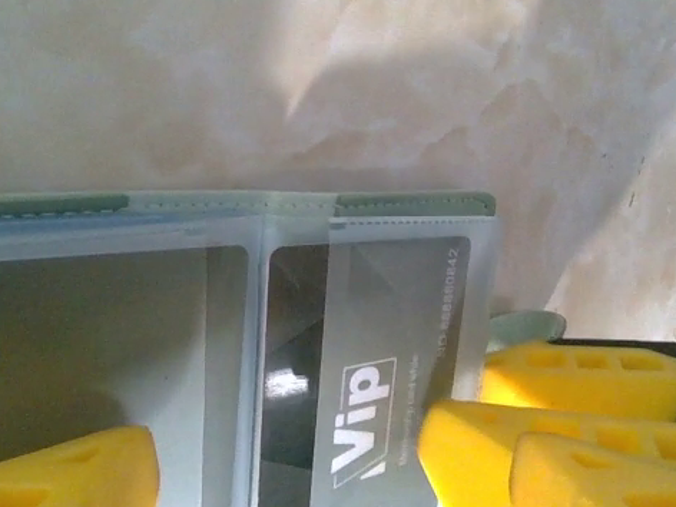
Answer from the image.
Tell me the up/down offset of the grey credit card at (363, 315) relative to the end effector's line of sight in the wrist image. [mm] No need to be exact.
6 up
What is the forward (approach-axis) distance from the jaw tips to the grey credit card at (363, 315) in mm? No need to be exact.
35
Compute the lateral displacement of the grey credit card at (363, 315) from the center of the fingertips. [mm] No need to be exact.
6 right
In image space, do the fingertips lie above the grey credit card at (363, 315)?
no
